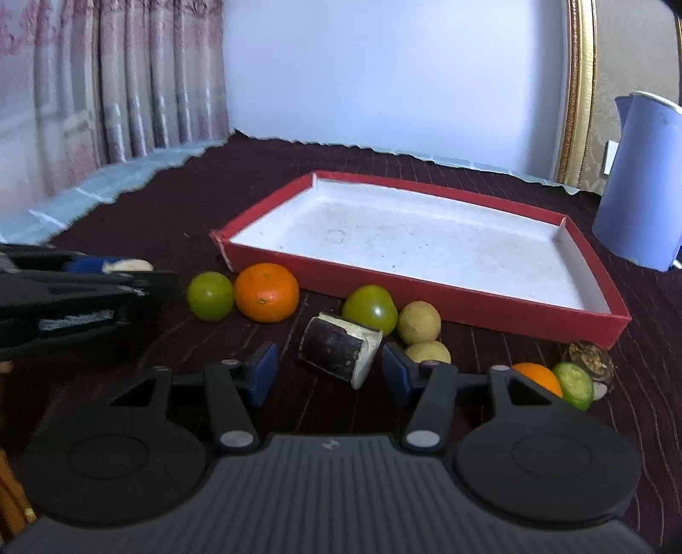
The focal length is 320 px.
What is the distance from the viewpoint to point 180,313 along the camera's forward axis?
0.204 meters

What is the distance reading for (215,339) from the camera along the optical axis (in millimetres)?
186

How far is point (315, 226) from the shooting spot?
32.2 centimetres

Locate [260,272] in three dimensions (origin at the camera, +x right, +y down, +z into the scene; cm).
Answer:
(-4.5, 0.0, 20.0)

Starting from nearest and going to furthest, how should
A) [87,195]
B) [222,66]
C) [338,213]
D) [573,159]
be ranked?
[338,213] < [87,195] < [573,159] < [222,66]

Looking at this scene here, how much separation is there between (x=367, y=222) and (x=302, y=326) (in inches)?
6.48

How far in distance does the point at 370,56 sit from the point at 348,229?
78.9 centimetres

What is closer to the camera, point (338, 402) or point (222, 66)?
point (338, 402)

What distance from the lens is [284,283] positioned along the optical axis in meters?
0.199

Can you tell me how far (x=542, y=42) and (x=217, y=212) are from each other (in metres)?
0.899

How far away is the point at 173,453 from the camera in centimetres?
4.8

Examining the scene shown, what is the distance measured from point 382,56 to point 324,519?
102.6 cm

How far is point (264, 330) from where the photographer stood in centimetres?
19.7

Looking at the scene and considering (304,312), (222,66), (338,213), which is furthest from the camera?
(222,66)

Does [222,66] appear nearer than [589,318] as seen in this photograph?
No

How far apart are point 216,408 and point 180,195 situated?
42.6cm

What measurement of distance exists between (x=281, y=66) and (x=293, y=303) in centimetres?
106.9

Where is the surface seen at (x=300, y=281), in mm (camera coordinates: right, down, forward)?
(-22, 7, 224)

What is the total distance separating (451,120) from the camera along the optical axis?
0.796m

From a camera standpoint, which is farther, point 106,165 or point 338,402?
point 106,165

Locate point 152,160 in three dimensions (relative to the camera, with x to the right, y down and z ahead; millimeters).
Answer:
(-444, -276, 665)

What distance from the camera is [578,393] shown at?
115 mm

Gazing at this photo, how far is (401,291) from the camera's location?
0.644ft
